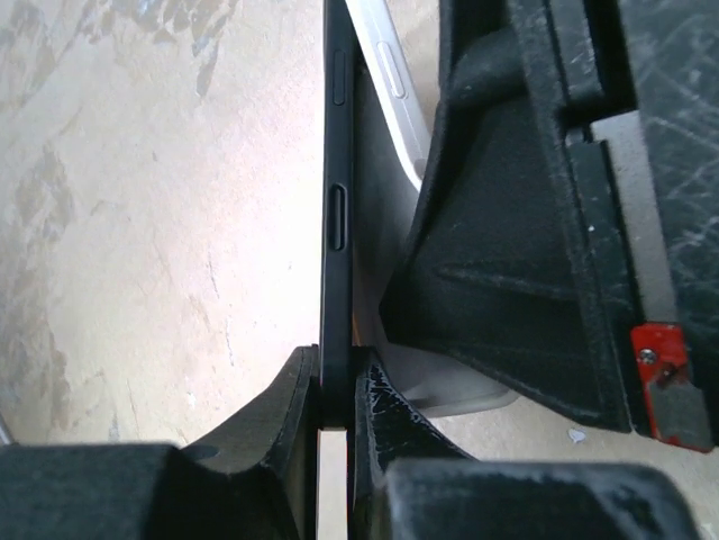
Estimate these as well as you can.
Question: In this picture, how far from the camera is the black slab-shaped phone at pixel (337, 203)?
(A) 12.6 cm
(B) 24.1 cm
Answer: A

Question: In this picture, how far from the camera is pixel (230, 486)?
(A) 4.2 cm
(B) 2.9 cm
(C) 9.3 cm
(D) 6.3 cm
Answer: A

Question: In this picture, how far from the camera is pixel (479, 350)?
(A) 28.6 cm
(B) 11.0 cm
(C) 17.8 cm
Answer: B

